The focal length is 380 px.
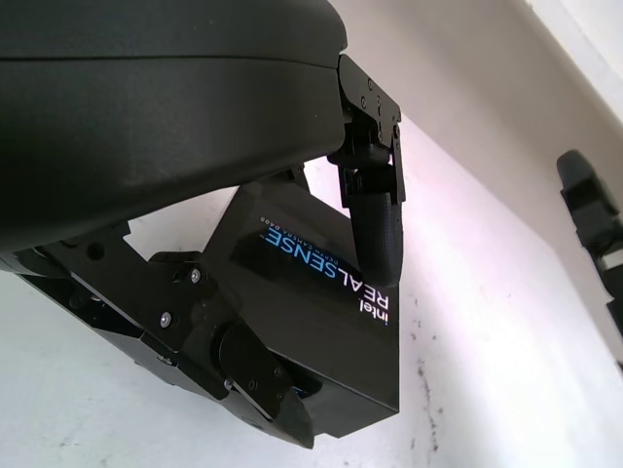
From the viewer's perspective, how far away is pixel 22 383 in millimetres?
123

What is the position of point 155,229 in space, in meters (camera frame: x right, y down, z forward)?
(-0.075, -0.001, 0.184)

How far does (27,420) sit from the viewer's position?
120mm

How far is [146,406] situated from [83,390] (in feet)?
0.07

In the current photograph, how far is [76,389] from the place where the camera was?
132 millimetres

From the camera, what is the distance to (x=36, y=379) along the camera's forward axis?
126 mm

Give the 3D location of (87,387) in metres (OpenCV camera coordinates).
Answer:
(-0.079, 0.056, 0.134)

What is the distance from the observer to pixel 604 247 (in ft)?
0.85

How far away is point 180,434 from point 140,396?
0.02 m

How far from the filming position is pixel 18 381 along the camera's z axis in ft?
0.40

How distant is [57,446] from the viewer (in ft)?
0.40

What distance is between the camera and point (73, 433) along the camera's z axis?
0.410ft

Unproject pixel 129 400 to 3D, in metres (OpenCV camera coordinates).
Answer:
(-0.067, 0.063, 0.140)

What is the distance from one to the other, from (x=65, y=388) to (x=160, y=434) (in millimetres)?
37

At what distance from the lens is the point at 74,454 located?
0.402 ft
